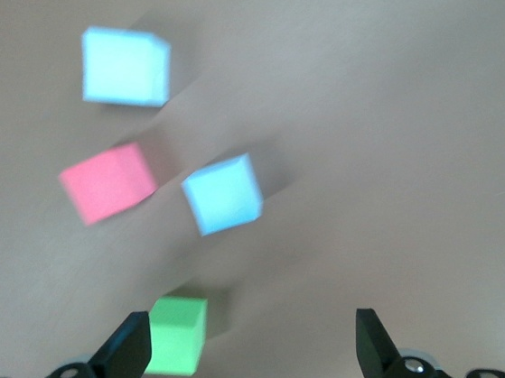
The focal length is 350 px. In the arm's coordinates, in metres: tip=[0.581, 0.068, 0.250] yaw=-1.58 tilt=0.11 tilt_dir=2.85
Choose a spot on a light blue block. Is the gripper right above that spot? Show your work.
Light blue block: pixel (126, 61)
Going straight down, the gripper lands at: (271, 192)
Gap right in the picture ≈ -0.131 m
Gap up in the picture ≈ 0.141 m
Picture right, in the arm's axes = (cos(yaw), sin(yaw)) = (cos(-1.58), sin(-1.58)) = (-0.009, -1.000)
Picture up, in the arm's axes = (-sin(yaw), cos(yaw)) = (1.000, -0.009)
Move = gap right × picture right + gap up × picture up = -0.131 × (-0.009, -1.000) + 0.141 × (1.000, -0.009) = (0.142, 0.130) m
New position = tip + move = (0.581, 0.068) + (0.142, 0.130) = (0.723, 0.198) m
Length of the move = √(0.142² + 0.130²) = 0.193 m
Lined up (within 0.02 m)? 0.193 ≥ 0.02, so no
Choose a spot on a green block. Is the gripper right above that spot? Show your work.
Green block: pixel (177, 318)
Going straight down, the gripper lands at: (271, 192)
Gap right in the picture ≈ -0.111 m
Gap up in the picture ≈ -0.141 m
Picture right, in the arm's axes = (cos(yaw), sin(yaw)) = (cos(-1.58), sin(-1.58)) = (-0.009, -1.000)
Picture up, in the arm's axes = (-sin(yaw), cos(yaw)) = (1.000, -0.009)
Move = gap right × picture right + gap up × picture up = -0.111 × (-0.009, -1.000) + (-0.141) × (1.000, -0.009) = (-0.140, 0.112) m
New position = tip + move = (0.581, 0.068) + (-0.140, 0.112) = (0.441, 0.180) m
Length of the move = √((-0.140)² + 0.112²) = 0.179 m
Lined up (within 0.02 m)? 0.179 ≥ 0.02, so no
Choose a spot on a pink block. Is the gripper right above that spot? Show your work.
Pink block: pixel (110, 182)
Going straight down, the gripper lands at: (271, 192)
Gap right in the picture ≈ -0.159 m
Gap up in the picture ≈ 0.026 m
Picture right, in the arm's axes = (cos(yaw), sin(yaw)) = (cos(-1.58), sin(-1.58)) = (-0.009, -1.000)
Picture up, in the arm's axes = (-sin(yaw), cos(yaw)) = (1.000, -0.009)
Move = gap right × picture right + gap up × picture up = -0.159 × (-0.009, -1.000) + 0.026 × (1.000, -0.009) = (0.027, 0.159) m
New position = tip + move = (0.581, 0.068) + (0.027, 0.159) = (0.608, 0.227) m
Length of the move = √(0.027² + 0.159²) = 0.161 m
Lined up (within 0.02 m)? 0.161 ≥ 0.02, so no
